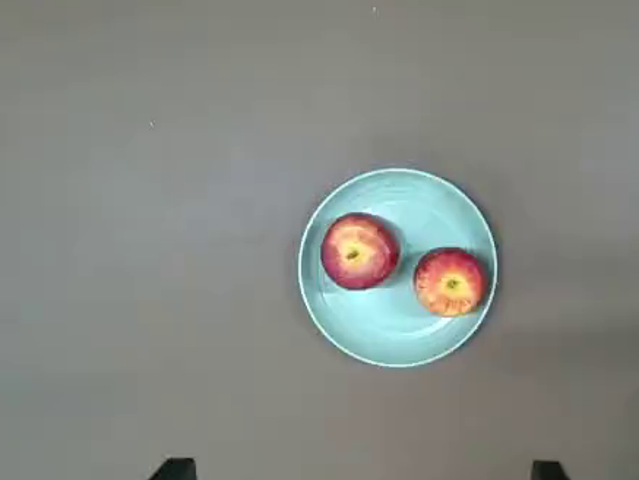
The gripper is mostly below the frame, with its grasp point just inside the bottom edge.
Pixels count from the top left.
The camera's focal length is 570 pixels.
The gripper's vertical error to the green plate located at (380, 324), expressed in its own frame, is 4.6 centimetres down.
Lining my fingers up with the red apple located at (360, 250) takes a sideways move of 3.2 centimetres to the left.
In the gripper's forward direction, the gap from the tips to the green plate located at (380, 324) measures 43.5 centimetres.
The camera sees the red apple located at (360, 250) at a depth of 52.5 centimetres.
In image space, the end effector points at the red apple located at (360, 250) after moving up.
